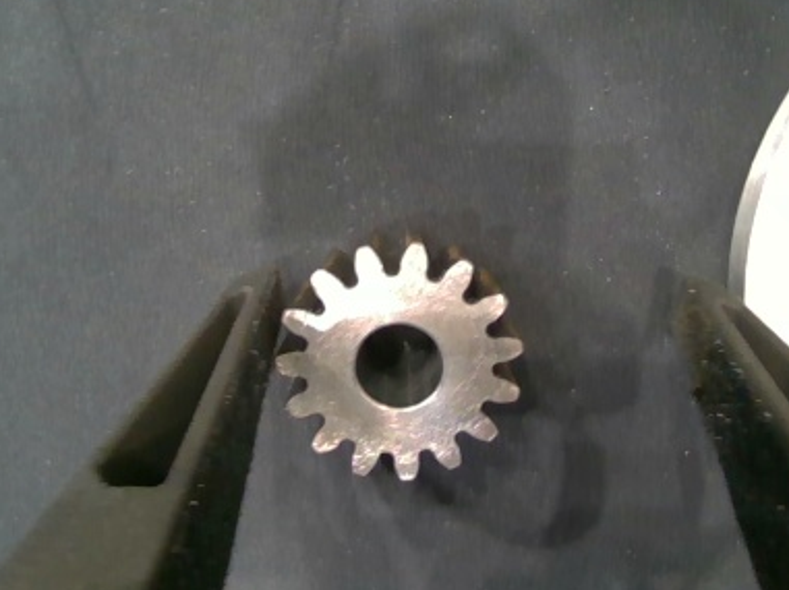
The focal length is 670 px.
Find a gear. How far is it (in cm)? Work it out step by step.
Pixel: (396, 305)
Edge pixels: (375, 253), (422, 450)
Span in pixels = sqrt((422 - 375)^2 + (450 - 253)^2) = 203 px
True span: about 3.8 cm
Depth = focal length * true span / span in pixels = 670 * 3.8 / 203 = 12.5 cm
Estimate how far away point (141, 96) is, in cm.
12.7
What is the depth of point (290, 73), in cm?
12.7
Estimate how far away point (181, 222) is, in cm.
13.3
